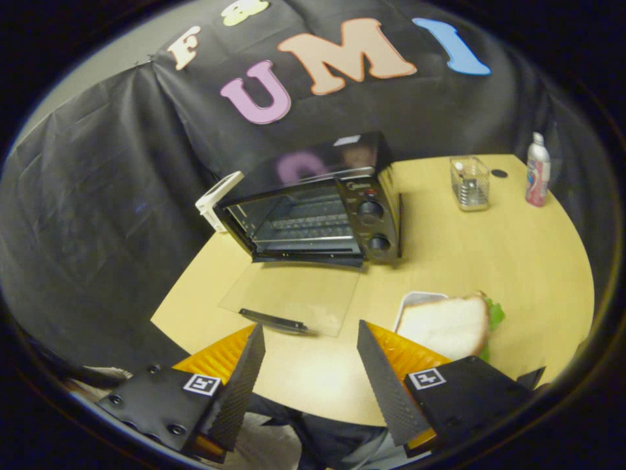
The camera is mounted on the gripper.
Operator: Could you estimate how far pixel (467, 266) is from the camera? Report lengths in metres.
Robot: 0.300
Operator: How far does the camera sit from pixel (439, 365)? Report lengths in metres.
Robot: 0.071
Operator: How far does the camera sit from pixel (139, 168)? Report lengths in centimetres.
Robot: 72.3
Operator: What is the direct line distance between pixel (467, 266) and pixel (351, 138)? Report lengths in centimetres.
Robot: 37.4
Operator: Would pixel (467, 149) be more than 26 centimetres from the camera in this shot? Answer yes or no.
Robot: yes
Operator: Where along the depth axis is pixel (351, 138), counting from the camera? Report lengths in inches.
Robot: 16.4
